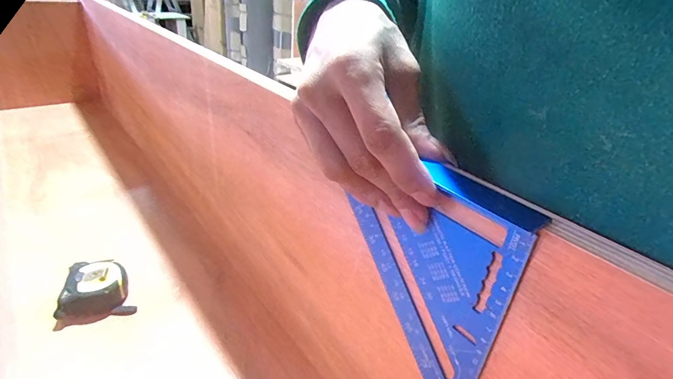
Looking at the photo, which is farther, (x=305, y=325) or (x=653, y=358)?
(x=305, y=325)

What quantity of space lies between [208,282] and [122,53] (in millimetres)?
490

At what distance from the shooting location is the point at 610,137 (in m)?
0.162

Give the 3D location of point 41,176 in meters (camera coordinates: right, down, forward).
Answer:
(-0.540, -0.024, 0.693)

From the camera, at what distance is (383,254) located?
0.272 meters

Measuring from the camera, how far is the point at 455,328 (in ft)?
0.776

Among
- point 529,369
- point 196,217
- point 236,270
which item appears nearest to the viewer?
point 529,369

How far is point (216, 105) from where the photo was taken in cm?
44.4

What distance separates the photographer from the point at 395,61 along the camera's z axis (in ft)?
0.757

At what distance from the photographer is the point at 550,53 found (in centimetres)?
16.6

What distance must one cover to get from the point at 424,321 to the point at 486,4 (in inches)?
7.61

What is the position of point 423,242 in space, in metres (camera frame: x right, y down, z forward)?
(0.054, 0.033, 0.238)

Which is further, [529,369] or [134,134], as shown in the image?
[134,134]

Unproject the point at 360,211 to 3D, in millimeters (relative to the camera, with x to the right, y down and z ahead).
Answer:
(18, 16, 280)

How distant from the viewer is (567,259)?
17.2 cm

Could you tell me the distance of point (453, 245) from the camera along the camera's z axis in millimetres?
220

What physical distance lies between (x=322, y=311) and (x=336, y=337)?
2.7 centimetres

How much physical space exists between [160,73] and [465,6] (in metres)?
0.488

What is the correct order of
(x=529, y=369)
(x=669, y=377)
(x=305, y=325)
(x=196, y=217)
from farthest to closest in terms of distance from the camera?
1. (x=196, y=217)
2. (x=305, y=325)
3. (x=529, y=369)
4. (x=669, y=377)

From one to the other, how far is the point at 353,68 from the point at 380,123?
0.033 metres

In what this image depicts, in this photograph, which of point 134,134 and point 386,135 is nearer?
point 386,135

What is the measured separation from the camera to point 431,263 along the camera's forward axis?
237 millimetres

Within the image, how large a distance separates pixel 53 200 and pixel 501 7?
74.8 centimetres
